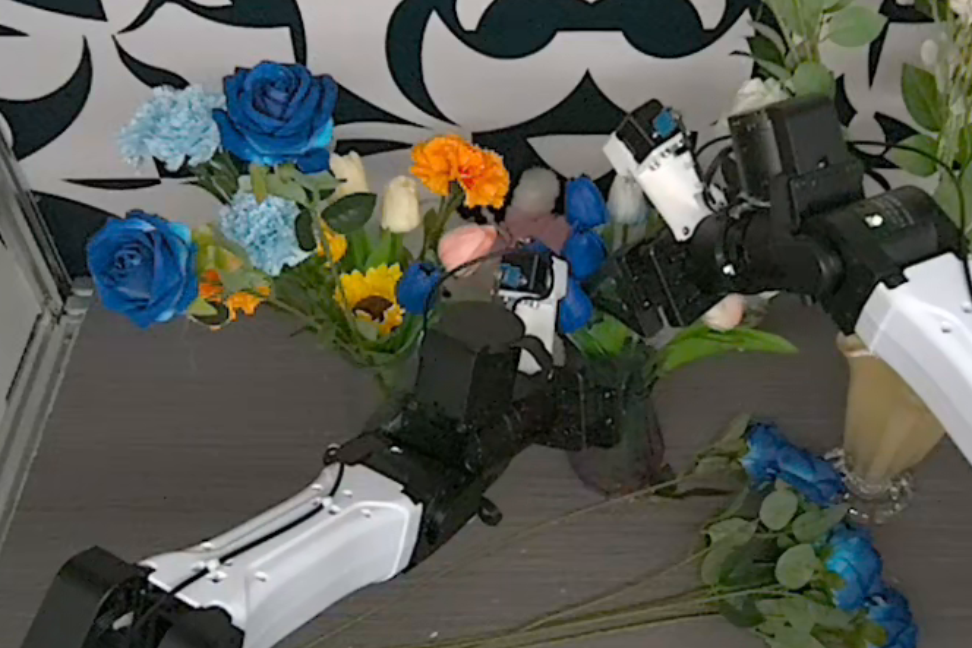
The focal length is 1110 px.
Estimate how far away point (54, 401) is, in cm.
113.3
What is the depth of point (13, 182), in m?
1.139
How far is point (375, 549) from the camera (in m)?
0.628
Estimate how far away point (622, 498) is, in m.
1.040
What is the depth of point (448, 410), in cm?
69.9
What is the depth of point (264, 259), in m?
0.733
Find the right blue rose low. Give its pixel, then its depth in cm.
(851, 628), 93.2 cm
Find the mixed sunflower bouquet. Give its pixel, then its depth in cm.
(243, 192), 66.8 cm
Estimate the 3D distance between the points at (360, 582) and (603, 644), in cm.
37.1
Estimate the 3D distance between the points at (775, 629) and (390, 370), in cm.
39.0
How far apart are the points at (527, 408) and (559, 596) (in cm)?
26.5
